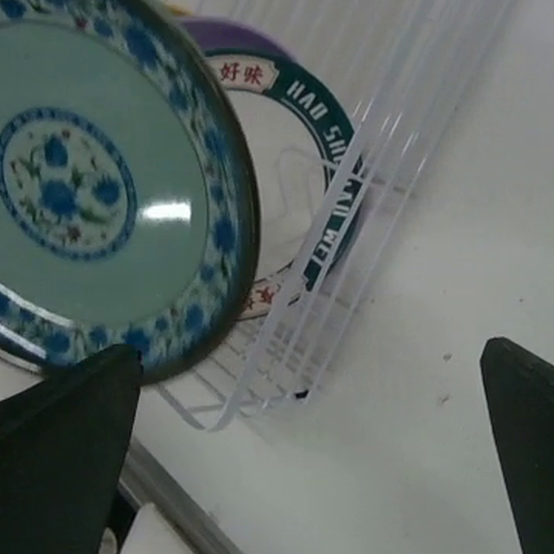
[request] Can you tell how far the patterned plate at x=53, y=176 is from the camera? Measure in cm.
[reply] Close to 20.7 centimeters.
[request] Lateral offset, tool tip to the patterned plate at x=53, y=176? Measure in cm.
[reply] My estimate is 8.9 centimeters left.
